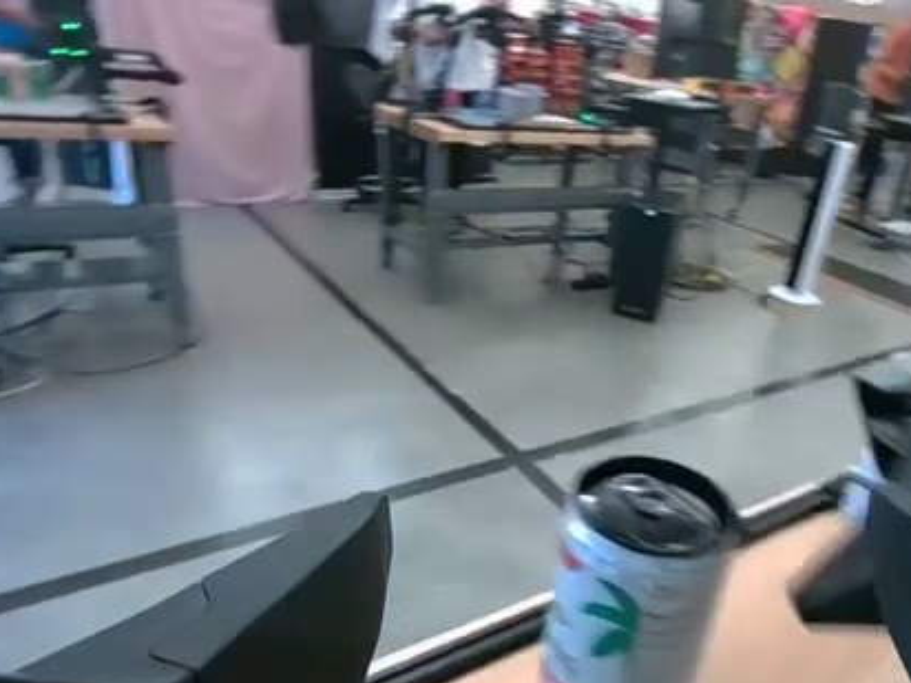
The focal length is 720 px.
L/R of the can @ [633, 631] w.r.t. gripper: Right.
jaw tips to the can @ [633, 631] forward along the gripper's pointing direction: 92 millimetres.
